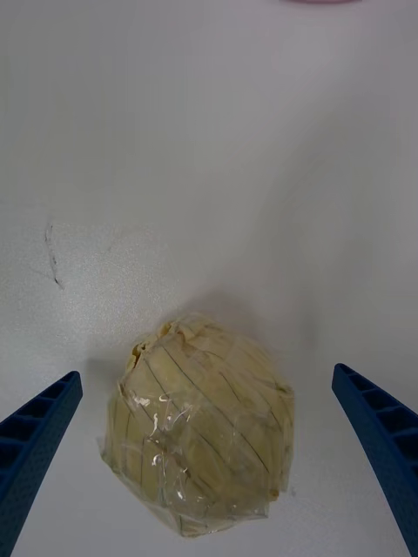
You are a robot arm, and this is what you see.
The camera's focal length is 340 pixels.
I need to know: is the point at (352, 304) over 7 centimetres from the camera? Yes.
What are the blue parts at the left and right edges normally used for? Gripping and picking up objects.
How far away from the viewer does the point at (192, 271) sit? Reply in plain English. The point at (192, 271) sits 14.6 centimetres from the camera.
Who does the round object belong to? Can't tell from the photo.
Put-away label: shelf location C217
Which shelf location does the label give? C217
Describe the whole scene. A roughly round ball of yellowish lined paper, covered in shiny clear tape, sits on a pale surface with a few dark marks. Blue ridged gripper fingers show on both sides. A small part of something pink is visible at the top edge.
What depth does the camera see the trash seen at (200, 426) at? Reply in plain English. The trash seen at (200, 426) is at a depth of 9.3 centimetres.
